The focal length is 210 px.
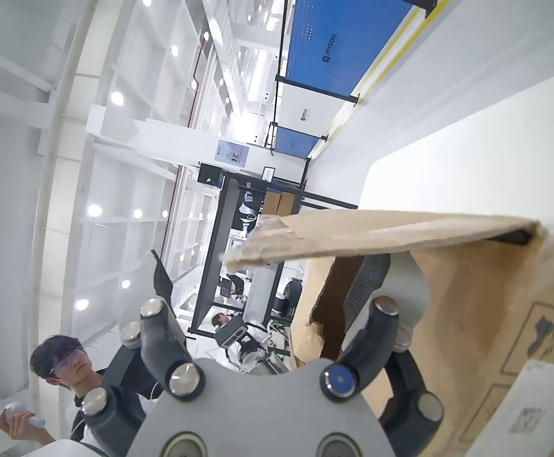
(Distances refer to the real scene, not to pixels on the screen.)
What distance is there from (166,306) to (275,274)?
881mm

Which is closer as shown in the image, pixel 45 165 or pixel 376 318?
pixel 376 318

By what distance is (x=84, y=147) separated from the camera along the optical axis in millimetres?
3197

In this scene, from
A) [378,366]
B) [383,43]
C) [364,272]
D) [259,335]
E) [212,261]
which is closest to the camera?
[378,366]

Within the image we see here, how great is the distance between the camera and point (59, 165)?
3.137 metres

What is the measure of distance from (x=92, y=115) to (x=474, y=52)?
472.1 cm

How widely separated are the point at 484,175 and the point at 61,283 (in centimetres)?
461.9

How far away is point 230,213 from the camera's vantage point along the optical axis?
1.002 meters

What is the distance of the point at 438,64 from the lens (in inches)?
51.06

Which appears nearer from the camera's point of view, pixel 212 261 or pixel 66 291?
pixel 212 261

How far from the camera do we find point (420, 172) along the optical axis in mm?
392

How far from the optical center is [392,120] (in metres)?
1.732

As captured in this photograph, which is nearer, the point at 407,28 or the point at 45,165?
the point at 407,28

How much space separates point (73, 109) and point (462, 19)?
4.947m

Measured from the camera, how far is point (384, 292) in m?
0.078

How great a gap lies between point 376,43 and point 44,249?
518.4cm

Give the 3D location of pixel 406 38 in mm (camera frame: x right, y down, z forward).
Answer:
(1178, -1688, 1735)

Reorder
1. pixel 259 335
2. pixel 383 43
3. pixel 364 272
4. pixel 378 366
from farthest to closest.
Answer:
pixel 383 43, pixel 259 335, pixel 364 272, pixel 378 366

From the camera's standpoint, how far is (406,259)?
8.4 centimetres

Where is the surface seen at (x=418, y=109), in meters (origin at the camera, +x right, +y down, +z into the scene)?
(1.013, -0.819, 1.416)

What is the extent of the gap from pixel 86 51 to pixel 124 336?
509.7cm

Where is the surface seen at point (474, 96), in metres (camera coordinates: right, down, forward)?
(1.016, -0.660, 0.979)

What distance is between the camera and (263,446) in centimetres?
4.4
